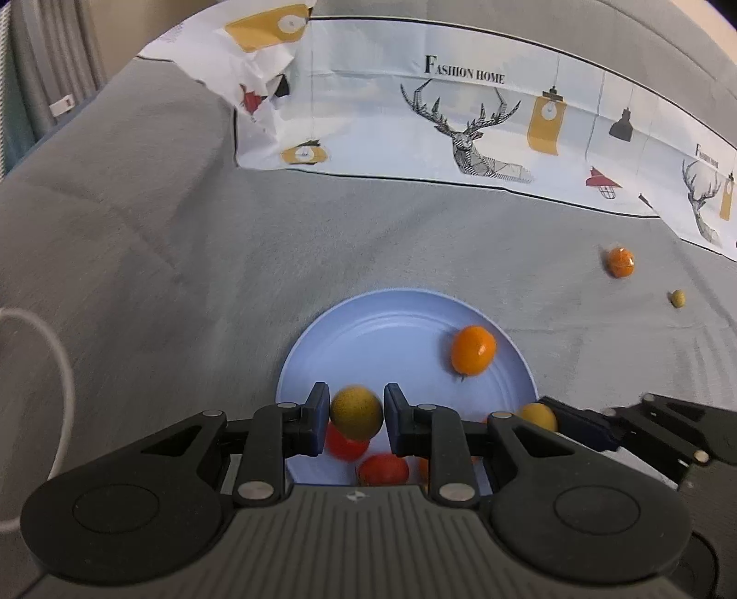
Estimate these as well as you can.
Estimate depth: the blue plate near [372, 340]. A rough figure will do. around 270 millimeters
